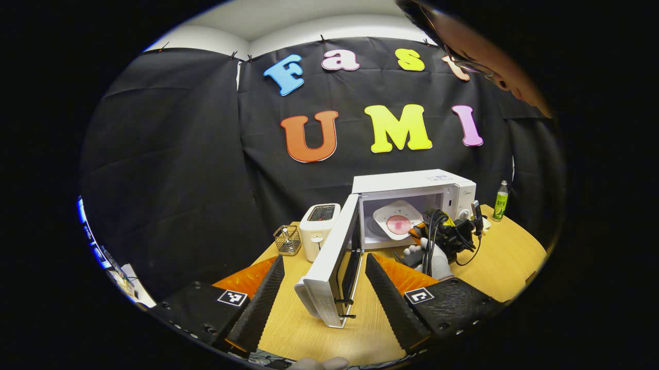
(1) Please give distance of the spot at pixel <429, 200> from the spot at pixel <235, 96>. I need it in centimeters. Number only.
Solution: 116.2
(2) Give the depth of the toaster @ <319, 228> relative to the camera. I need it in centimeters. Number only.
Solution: 45.6
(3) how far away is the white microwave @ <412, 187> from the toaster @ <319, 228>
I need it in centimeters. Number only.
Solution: 29.5
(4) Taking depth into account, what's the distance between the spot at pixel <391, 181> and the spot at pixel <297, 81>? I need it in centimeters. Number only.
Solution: 80.0
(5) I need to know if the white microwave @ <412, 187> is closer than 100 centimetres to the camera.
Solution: yes
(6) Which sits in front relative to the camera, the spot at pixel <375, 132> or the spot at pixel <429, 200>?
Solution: spot at pixel <429, 200>
